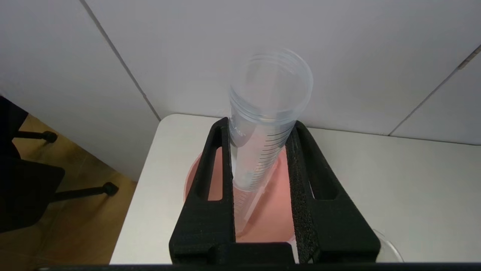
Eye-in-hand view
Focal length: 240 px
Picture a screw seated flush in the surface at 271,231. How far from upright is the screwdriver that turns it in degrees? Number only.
60
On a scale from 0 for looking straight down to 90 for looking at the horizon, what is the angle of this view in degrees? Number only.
27
